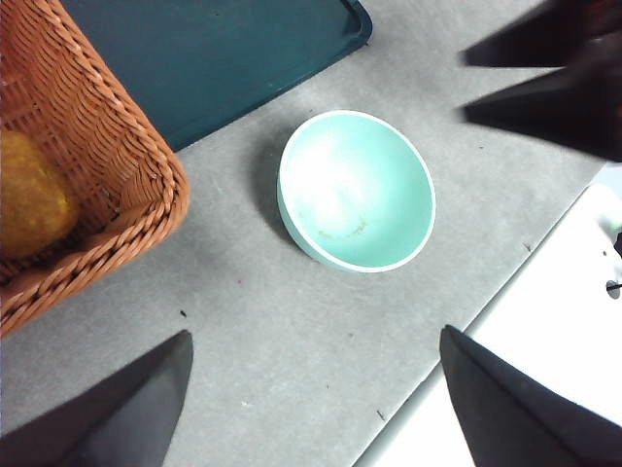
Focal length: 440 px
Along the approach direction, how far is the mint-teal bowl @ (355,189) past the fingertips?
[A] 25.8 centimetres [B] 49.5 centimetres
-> [A] 25.8 centimetres
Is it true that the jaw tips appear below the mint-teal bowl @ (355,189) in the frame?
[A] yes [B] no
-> [A] yes
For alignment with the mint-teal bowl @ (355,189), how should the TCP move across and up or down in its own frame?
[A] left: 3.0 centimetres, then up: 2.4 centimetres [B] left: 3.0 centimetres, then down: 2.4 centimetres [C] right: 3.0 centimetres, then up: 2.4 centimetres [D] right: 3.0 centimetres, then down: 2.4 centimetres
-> [D] right: 3.0 centimetres, then down: 2.4 centimetres
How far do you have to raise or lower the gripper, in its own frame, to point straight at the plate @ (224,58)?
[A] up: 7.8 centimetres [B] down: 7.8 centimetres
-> [A] up: 7.8 centimetres
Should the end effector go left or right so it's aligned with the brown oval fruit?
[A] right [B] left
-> [B] left
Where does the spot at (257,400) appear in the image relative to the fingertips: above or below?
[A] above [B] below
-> [B] below
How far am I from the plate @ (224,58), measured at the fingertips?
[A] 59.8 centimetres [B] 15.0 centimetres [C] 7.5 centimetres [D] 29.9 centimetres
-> [D] 29.9 centimetres
